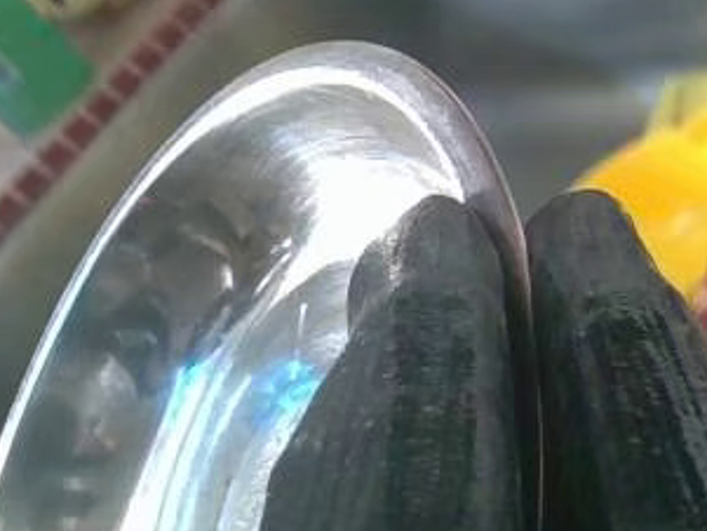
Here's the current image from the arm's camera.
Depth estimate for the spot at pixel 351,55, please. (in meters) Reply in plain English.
The spot at pixel 351,55 appears at a camera distance of 0.143 m.

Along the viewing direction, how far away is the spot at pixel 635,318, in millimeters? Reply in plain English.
The camera sees the spot at pixel 635,318 at a depth of 71 mm.

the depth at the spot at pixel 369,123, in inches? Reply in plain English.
From the lens, the spot at pixel 369,123 is about 5.8 in away.

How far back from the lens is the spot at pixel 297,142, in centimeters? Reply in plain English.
The spot at pixel 297,142 is at a depth of 16.9 cm.

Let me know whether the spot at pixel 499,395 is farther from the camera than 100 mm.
no

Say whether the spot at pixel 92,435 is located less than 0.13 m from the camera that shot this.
no

